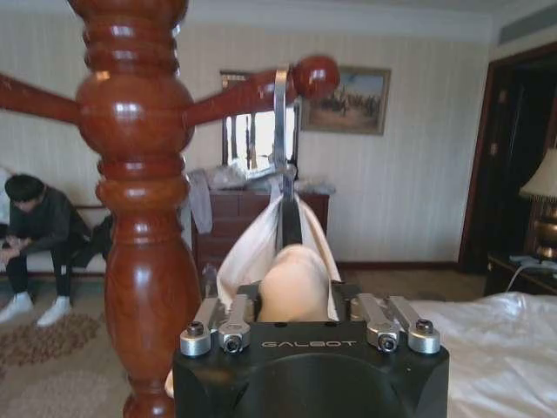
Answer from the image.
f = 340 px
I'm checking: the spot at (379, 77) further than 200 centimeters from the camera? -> Yes.
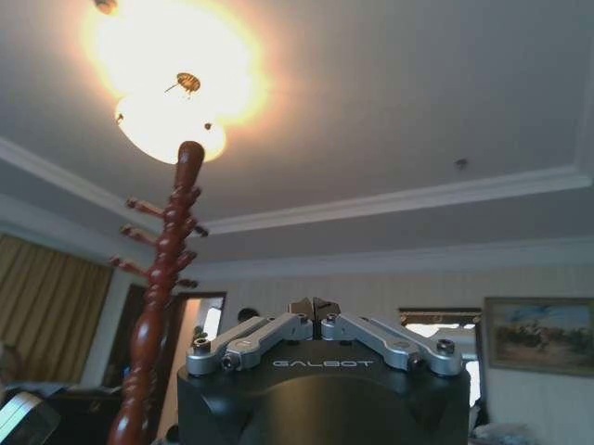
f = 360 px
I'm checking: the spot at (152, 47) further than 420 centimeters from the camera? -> No.
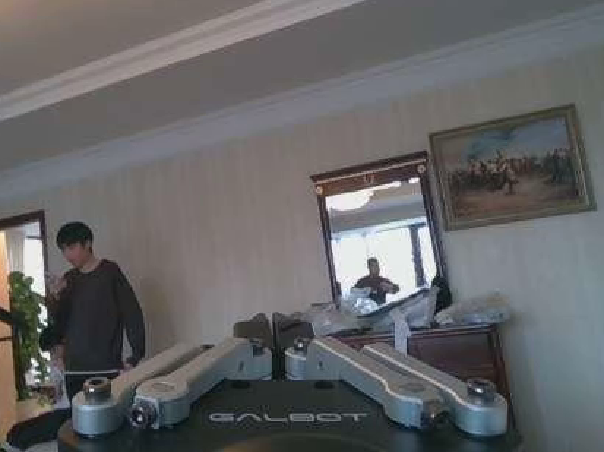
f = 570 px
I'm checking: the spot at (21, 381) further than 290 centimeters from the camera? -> Yes.
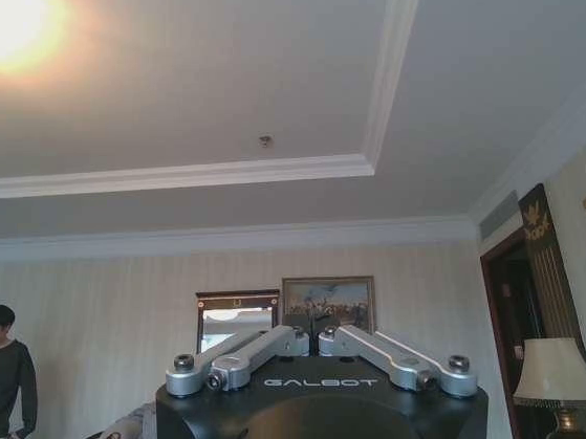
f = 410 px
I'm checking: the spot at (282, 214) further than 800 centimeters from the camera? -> No.
